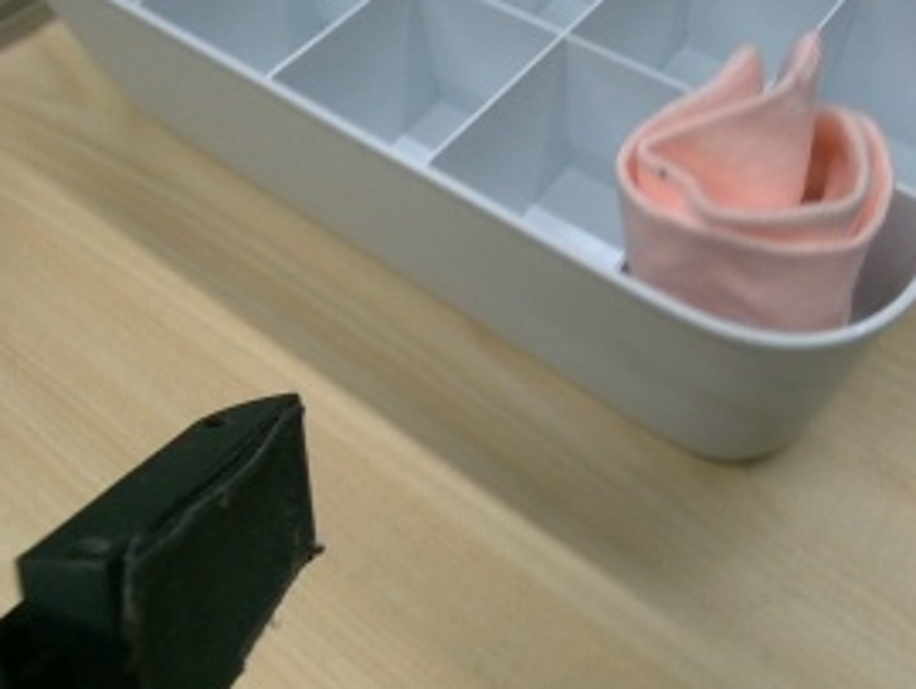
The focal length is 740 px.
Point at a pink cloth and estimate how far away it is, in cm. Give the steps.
Location: (754, 168)
Opposite edges: (622, 181), (890, 181)
Size in pixels = 890 - 622 = 268 px
Physical size ≈ 6.4 cm
Distance from the camera = focal length × physical size / size in pixels = 740 × 6.4 / 268 = 17.7 cm
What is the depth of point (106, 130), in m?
0.285
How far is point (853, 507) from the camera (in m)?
0.208
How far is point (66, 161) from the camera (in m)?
0.277
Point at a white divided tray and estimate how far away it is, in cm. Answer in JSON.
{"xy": [425, 100], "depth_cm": 28.2}
